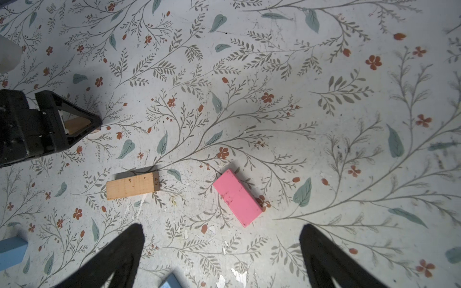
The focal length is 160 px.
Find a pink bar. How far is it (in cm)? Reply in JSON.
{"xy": [244, 206], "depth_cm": 18.9}
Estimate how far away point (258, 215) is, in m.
0.198
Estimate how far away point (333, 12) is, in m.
0.211
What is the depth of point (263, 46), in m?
0.224
